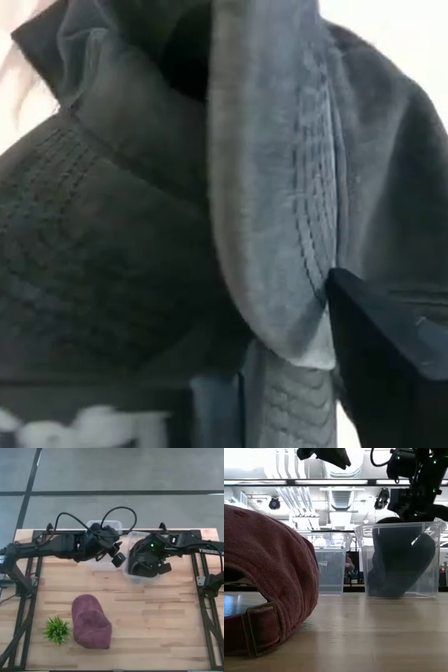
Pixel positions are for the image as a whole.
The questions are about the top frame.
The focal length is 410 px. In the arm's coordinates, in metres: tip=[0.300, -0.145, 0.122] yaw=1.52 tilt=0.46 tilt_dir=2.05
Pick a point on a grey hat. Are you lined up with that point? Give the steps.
Grey hat: pixel (283, 269)
Spot straight below the gripper: (307, 293)
Gap right in the image: about -0.014 m
Gap up in the image: about 0.010 m
Image right, in the arm's axes = (cos(yaw), sin(yaw)) = (cos(1.52), sin(1.52)) = (0.051, 0.999)
Image up, in the arm's axes = (-sin(yaw), cos(yaw)) = (-0.999, 0.051)
Move = gap right * image right + gap up * image up = -0.014 * (0.051, 0.999) + 0.010 * (-0.999, 0.051) = (-0.011, -0.013) m
Goal = tip + move = (0.300, -0.145) + (-0.011, -0.013) = (0.289, -0.158) m
Distance to move = sqrt((-0.011)^2 + (-0.013)^2) = 0.017 m
Lined up (within 0.02 m)? 0.017 < 0.02, so yes
